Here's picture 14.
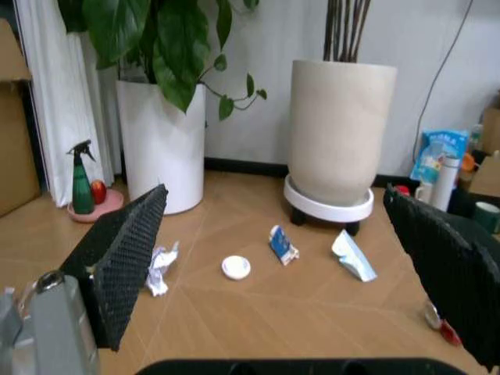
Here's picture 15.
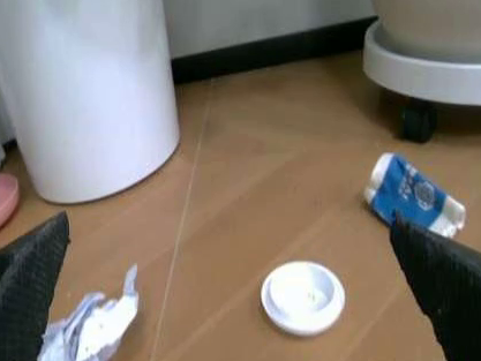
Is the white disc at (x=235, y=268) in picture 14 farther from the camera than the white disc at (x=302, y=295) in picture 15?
yes

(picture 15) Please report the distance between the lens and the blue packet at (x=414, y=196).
49.8 centimetres

